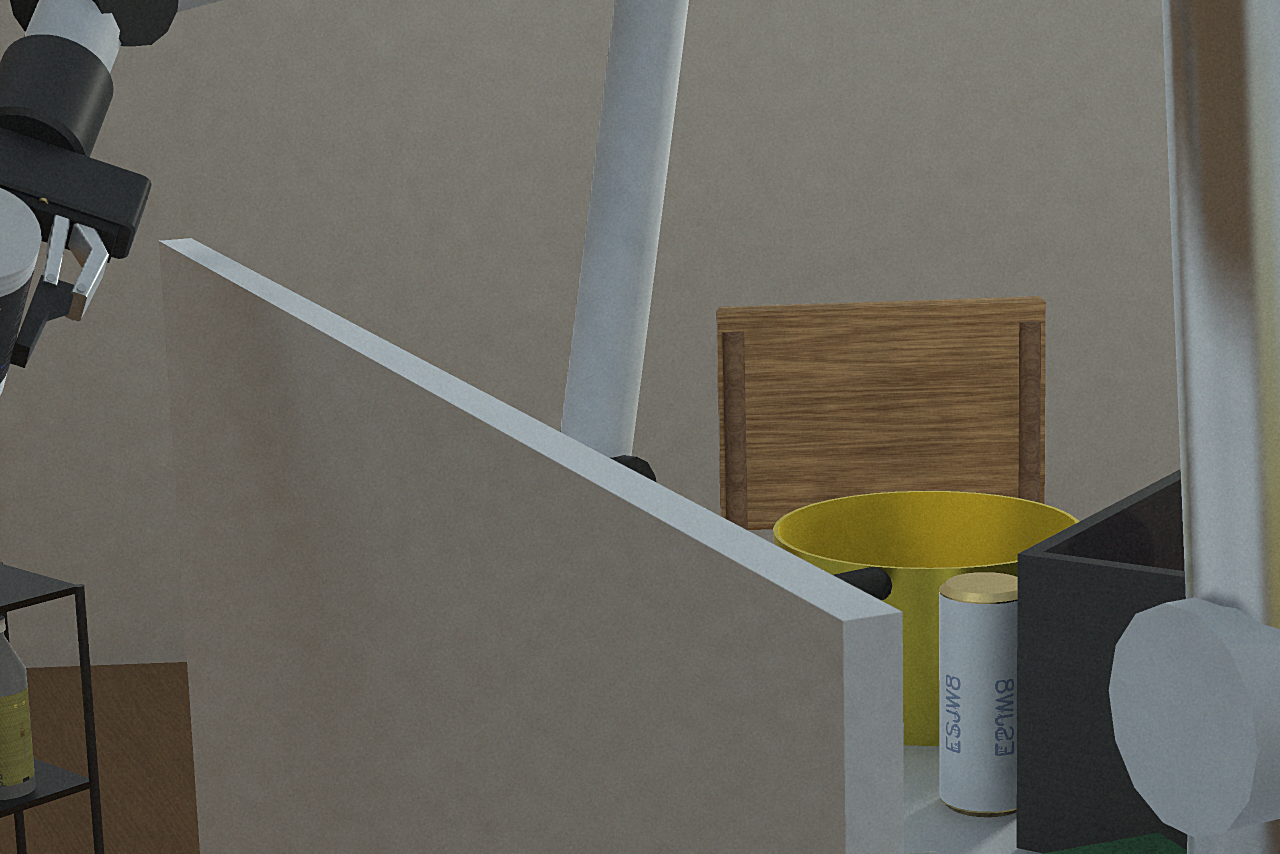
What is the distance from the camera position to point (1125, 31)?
4.618m

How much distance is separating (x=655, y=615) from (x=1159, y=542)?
72.0 centimetres

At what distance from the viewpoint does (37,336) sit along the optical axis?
1.249 meters

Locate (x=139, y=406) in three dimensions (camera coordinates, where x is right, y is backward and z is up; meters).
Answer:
(-0.891, -4.694, 0.037)

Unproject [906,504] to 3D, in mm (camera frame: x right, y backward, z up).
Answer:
(183, -1806, -53)

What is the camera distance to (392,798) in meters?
1.259

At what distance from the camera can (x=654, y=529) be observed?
91.3 cm

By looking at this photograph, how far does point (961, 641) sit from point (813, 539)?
29.2 centimetres

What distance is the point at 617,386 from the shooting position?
1663mm

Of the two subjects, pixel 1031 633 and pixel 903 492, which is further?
pixel 903 492

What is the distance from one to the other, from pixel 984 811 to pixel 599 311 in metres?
0.398

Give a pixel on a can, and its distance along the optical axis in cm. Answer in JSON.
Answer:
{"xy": [978, 694], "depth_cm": 150.1}

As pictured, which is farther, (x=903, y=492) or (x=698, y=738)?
(x=903, y=492)

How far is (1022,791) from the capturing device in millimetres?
1462

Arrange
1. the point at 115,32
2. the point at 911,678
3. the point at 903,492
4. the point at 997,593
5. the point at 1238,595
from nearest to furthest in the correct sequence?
1. the point at 1238,595
2. the point at 115,32
3. the point at 997,593
4. the point at 911,678
5. the point at 903,492

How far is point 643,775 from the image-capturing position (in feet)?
3.112

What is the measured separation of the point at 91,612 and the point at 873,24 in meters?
1.752

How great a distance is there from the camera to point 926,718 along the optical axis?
1.637 m
